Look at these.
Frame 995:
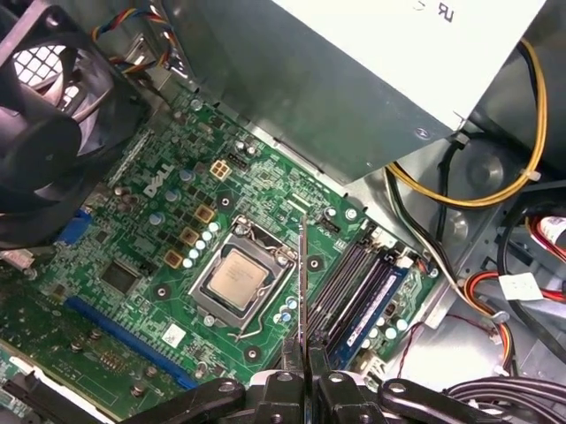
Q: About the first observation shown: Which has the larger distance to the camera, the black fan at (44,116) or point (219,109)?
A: Point (219,109).
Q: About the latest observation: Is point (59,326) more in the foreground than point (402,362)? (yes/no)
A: Yes.
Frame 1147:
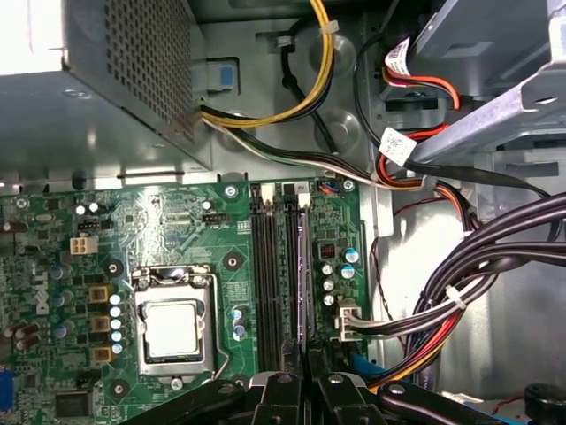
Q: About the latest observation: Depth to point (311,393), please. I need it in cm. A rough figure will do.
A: ~11 cm.
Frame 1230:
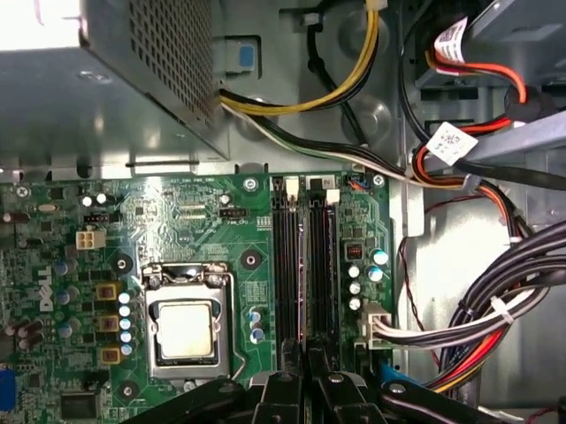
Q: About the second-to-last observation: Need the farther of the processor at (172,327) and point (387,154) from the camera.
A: The processor at (172,327).
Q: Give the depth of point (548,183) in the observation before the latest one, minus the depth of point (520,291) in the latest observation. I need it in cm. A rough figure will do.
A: 3 cm.
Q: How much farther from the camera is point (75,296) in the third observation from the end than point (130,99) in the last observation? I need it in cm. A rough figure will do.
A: 14 cm.
